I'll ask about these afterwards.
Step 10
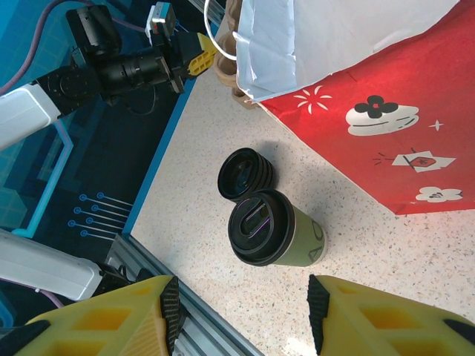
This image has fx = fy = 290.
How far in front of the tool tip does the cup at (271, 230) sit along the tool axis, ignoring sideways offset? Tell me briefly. About 0.178 m.
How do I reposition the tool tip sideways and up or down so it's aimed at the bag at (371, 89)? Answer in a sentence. Translate 0.066 m right and 0.049 m up.
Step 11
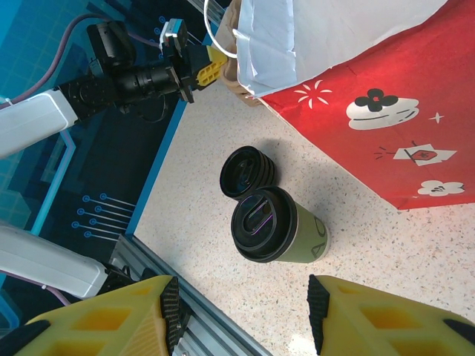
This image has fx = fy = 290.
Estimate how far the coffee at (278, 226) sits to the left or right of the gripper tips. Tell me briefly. About 0.039 m right.
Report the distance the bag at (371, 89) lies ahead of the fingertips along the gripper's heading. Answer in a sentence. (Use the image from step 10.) That'd be 0.084 m.
